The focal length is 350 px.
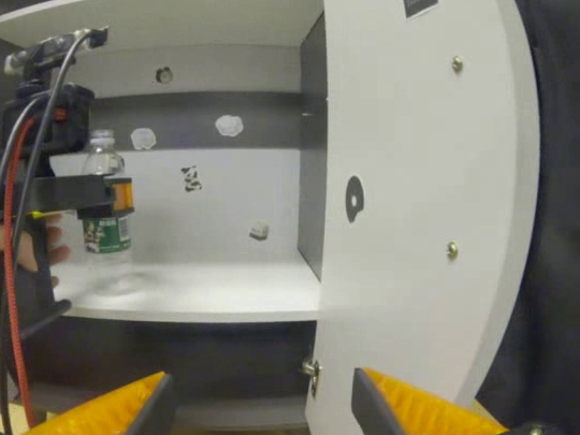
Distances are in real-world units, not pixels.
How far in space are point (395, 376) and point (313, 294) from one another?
0.800 feet

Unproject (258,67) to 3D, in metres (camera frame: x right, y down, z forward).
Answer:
(-0.056, -0.338, 0.618)

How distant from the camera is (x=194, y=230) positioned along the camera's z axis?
0.645m

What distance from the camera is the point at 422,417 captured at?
0.312ft

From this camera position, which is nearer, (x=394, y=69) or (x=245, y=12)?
(x=394, y=69)

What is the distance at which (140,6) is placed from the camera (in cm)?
38.5

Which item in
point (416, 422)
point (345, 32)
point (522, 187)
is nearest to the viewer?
point (416, 422)

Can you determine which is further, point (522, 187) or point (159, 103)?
point (159, 103)

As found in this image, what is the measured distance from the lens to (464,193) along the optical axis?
0.150 m

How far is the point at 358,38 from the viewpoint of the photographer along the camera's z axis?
0.262m

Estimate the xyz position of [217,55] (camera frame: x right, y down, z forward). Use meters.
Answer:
(-0.135, -0.367, 0.600)

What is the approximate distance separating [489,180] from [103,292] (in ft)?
1.492

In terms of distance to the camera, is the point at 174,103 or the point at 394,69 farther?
the point at 174,103

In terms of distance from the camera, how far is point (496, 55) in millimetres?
111

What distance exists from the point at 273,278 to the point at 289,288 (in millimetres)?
47

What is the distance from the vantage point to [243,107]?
0.626 metres

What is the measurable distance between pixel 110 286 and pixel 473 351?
0.451m

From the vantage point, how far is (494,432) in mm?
77

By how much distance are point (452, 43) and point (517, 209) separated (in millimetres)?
99

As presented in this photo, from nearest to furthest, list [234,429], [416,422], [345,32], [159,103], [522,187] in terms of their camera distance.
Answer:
1. [416,422]
2. [522,187]
3. [345,32]
4. [234,429]
5. [159,103]

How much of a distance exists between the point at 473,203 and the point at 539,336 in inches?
40.55

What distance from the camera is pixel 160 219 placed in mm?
628

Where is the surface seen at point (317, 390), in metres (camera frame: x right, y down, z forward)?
(0.041, 0.254, 0.395)
